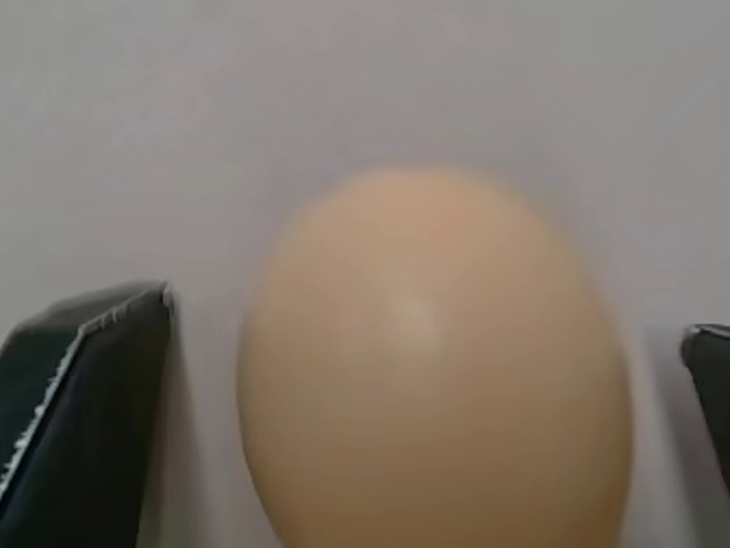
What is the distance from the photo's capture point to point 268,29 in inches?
4.74

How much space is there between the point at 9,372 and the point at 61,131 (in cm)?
4.8

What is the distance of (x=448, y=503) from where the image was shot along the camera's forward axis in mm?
74

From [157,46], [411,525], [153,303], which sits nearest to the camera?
[411,525]

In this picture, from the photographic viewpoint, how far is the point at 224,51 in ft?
0.39

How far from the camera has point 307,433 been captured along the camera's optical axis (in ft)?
0.26

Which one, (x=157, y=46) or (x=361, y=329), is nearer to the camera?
(x=361, y=329)

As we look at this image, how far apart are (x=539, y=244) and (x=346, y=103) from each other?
4.3 centimetres

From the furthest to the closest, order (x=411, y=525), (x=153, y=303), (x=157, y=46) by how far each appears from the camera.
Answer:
(x=157, y=46), (x=153, y=303), (x=411, y=525)

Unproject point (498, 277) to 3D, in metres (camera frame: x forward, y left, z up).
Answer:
(0.082, -0.013, 0.000)

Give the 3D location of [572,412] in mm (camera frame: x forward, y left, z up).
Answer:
(78, -19, -13)

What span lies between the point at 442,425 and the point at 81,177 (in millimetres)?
58

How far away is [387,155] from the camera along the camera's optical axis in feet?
0.39

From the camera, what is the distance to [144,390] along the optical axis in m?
0.09

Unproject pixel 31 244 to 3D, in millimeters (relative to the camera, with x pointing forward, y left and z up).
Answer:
(102, 39, 3)

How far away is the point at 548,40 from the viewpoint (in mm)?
130

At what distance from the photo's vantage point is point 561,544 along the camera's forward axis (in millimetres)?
77

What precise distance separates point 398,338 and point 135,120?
0.05 metres

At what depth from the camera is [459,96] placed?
12.3 cm

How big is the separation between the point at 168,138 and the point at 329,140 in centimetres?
2.1

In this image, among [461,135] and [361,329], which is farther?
[461,135]

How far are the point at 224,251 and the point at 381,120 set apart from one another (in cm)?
2.9
